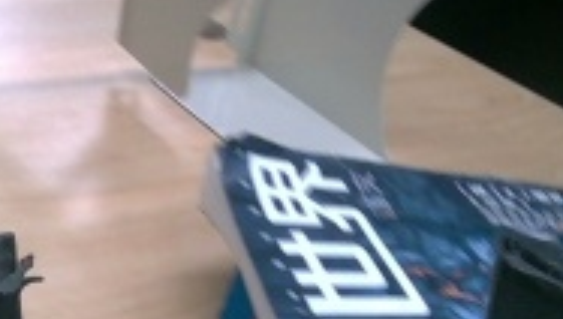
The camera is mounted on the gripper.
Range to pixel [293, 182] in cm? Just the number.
25.2
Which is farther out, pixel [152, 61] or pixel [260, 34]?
pixel [260, 34]
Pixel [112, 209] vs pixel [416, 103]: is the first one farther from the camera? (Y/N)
N
